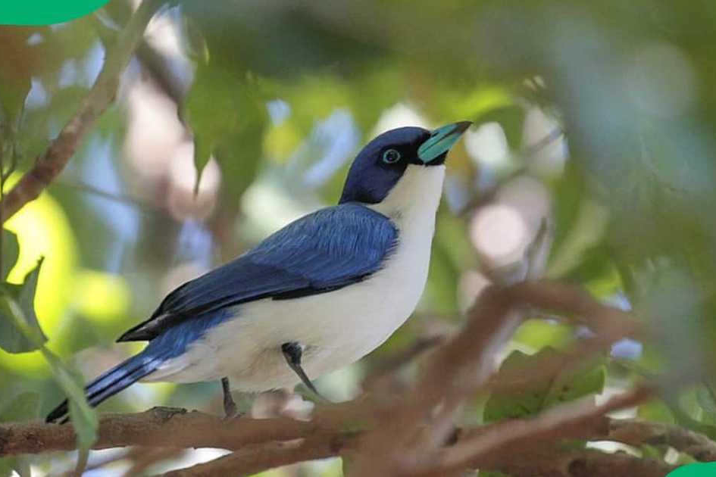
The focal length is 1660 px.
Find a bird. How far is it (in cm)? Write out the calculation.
Pixel: (304, 285)
Edge pixels: (47, 420), (467, 125)
Apparent span = √((467 − 47)² + (420 − 125)²) = 513 px
True span ≈ 15.6 cm
Distance from the camera = focal length × true span ÷ apparent span = 1660 × 15.6 ÷ 513 = 50.5 cm
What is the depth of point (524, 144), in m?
0.493
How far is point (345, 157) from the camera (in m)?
0.548
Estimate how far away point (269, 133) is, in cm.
53.7
